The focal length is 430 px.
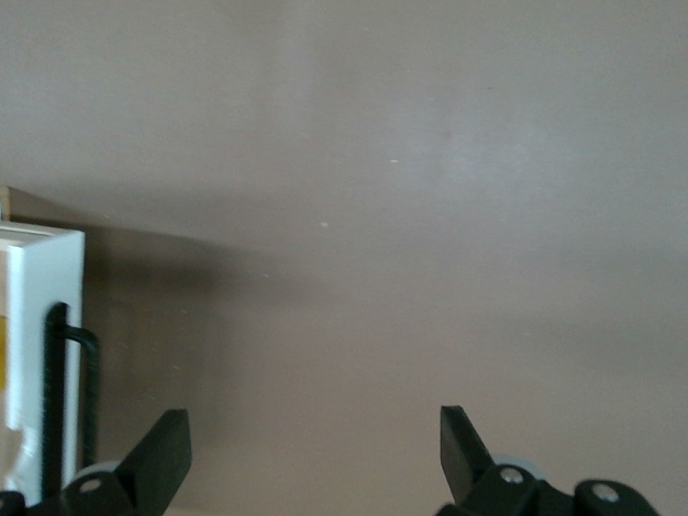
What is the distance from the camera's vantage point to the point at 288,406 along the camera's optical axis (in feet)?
1.705

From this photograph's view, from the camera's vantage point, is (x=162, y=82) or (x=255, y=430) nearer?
(x=162, y=82)

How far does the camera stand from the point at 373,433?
0.530 metres

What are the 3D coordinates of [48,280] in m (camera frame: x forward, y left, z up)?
(0.324, 0.227, -0.017)

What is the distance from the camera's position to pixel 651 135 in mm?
472

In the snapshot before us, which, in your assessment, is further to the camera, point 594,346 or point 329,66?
point 594,346

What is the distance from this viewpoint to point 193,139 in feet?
1.499

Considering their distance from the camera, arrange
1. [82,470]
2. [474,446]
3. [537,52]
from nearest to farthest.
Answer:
[474,446] → [82,470] → [537,52]

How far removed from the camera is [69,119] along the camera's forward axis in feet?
1.471

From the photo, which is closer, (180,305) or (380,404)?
(180,305)

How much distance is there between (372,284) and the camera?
1.622 ft

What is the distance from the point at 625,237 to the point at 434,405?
11.88 inches

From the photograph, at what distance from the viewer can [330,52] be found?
0.445 metres

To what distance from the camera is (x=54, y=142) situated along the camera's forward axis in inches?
17.79

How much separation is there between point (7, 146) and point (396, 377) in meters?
0.504

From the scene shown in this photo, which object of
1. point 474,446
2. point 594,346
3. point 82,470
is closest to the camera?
point 474,446

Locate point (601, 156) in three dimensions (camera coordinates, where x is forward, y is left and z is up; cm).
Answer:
(47.5, -29.0, 11.4)

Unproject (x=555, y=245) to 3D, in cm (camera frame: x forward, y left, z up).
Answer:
(49.3, -24.6, 1.5)

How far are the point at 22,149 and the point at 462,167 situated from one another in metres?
0.477

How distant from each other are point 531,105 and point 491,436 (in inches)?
15.77

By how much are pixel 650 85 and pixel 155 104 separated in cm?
53.5

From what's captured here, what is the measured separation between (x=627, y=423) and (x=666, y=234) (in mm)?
245

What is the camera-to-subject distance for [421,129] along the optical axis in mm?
463
